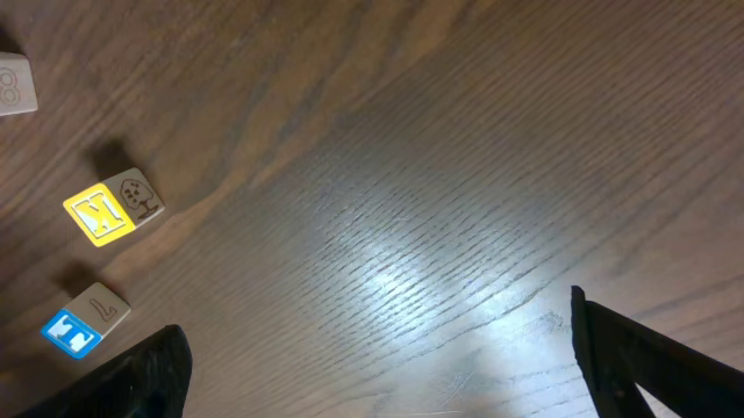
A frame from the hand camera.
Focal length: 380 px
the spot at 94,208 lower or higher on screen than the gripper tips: higher
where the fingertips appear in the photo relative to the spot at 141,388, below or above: above
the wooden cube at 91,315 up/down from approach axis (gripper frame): down by 92mm
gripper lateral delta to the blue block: left by 192mm
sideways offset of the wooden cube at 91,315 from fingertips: left by 179mm
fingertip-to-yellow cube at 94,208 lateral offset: left by 149mm
